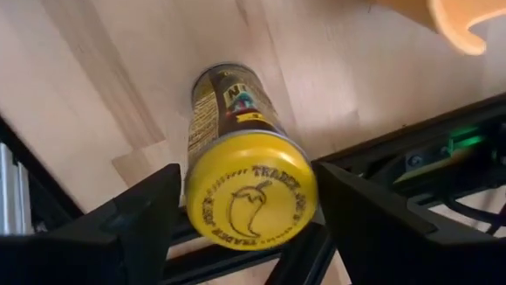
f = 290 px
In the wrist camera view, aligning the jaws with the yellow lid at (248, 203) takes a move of 0.1 in to the left and 0.1 in down.
